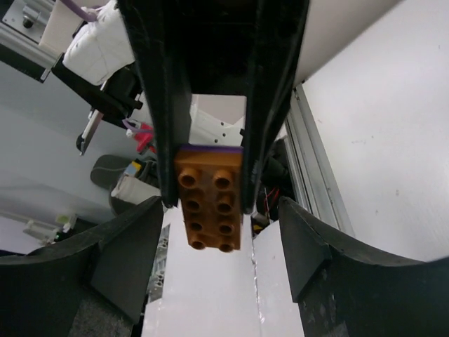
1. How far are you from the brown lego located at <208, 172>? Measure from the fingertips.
about 30 mm
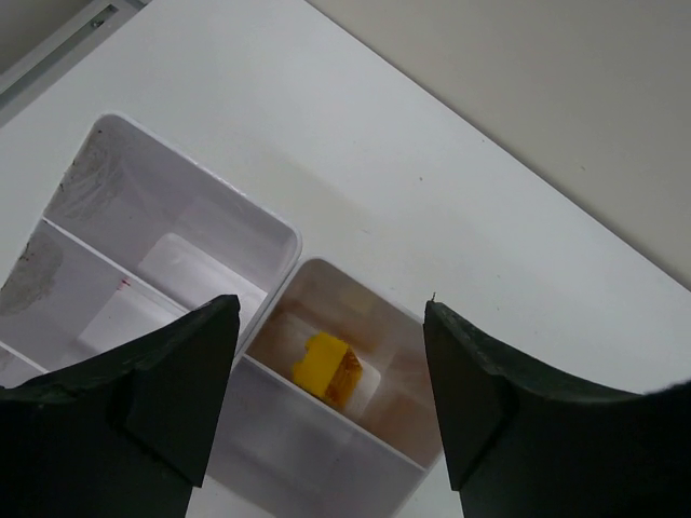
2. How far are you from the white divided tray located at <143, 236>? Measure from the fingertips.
about 166 mm
